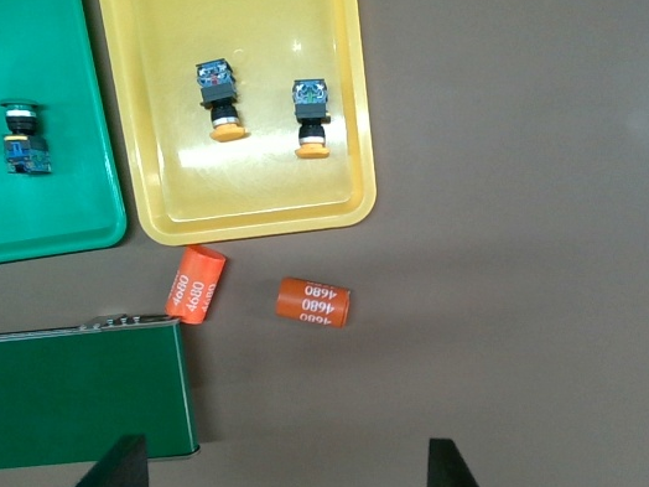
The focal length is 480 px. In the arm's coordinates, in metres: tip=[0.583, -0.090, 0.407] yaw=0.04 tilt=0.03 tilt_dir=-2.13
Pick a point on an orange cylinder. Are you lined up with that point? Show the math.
Orange cylinder: pixel (309, 301)
Spot straight below the gripper: (316, 278)
Gap right in the image ~ -0.009 m
Gap up in the image ~ -0.022 m
Image right, in the arm's axes = (cos(yaw), sin(yaw)) = (cos(0.04), sin(0.04)) = (0.999, 0.040)
Image up, in the arm's axes = (-sin(yaw), cos(yaw)) = (-0.040, 0.999)
Move = gap right * image right + gap up * image up = -0.009 * (0.999, 0.040) + (-0.022) * (-0.040, 0.999) = (-0.008, -0.022) m
Target = tip + move = (0.583, -0.090) + (-0.008, -0.022) = (0.575, -0.112) m
Distance to move = sqrt((-0.008)**2 + (-0.022)**2) = 0.023 m
Lined up (within 0.02 m)? 0.023 >= 0.02, so no
